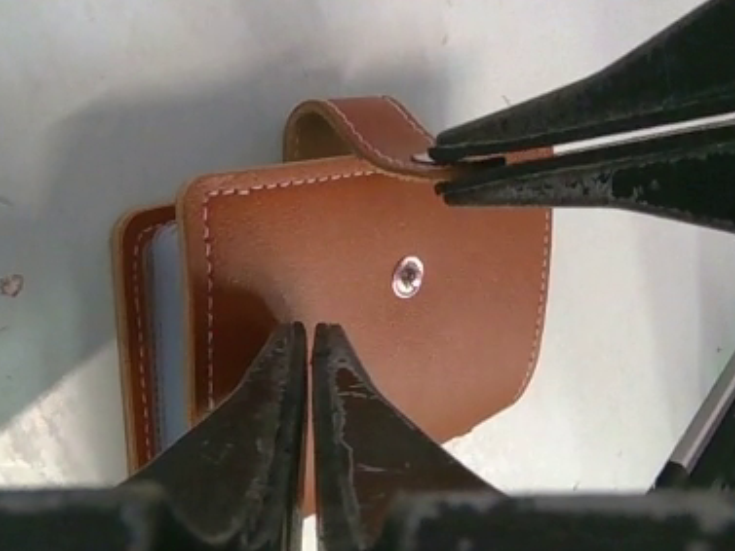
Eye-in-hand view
Say whether the point at (225,275) sits closer to the lens than the point at (593,234) does. Answer in JSON. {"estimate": true}
Say whether the point at (556,193) sits closer to the lens than the point at (369,279) does. Answer in JSON. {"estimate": true}
Say whether the point at (340,117) sits closer to the lens than the point at (521,205) does. Answer in JSON. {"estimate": false}
